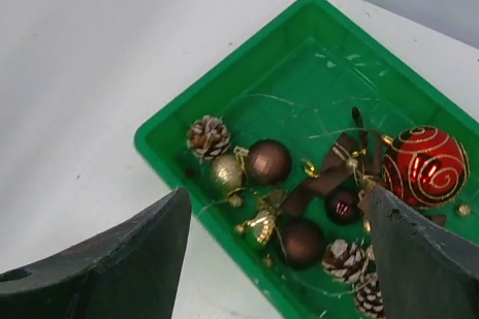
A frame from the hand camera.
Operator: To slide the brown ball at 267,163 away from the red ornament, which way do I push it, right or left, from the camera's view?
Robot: Left.
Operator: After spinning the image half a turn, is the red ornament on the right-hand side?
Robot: No.
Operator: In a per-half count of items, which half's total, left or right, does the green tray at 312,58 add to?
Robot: Right.
